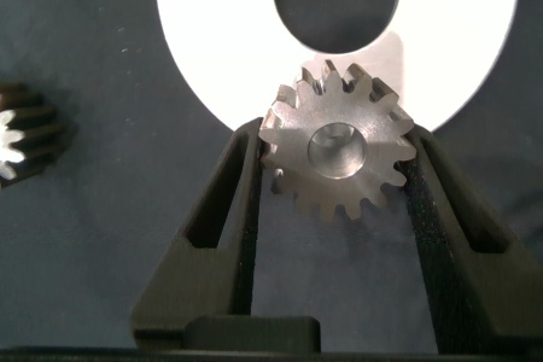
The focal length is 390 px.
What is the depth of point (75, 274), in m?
0.181
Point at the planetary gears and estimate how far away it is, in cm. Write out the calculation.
Position in the image: (337, 155)
Edges: (294, 199), (382, 82)
Apparent size = √((382 − 294)² + (199 − 82)²) = 146 px
Actual size ≈ 4.0 cm
Distance from the camera = focal length × actual size / apparent size = 390 × 4.0 / 146 = 10.7 cm
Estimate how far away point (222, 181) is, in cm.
9.4
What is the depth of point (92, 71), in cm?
16.3
